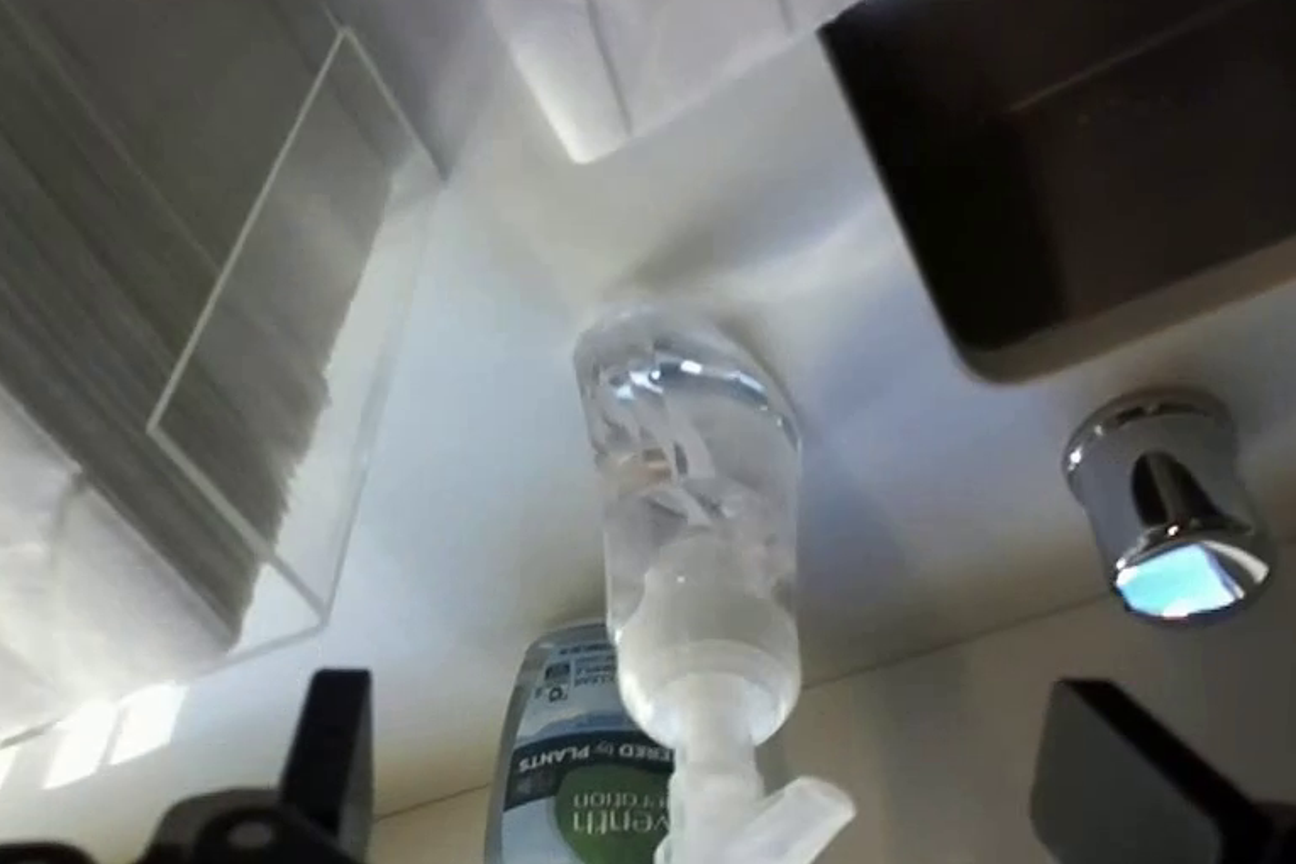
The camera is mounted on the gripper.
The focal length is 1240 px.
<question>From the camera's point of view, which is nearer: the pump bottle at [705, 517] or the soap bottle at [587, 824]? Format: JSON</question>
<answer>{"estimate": "pump bottle"}</answer>
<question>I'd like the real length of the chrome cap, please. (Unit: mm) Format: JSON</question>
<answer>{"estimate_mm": 69}</answer>
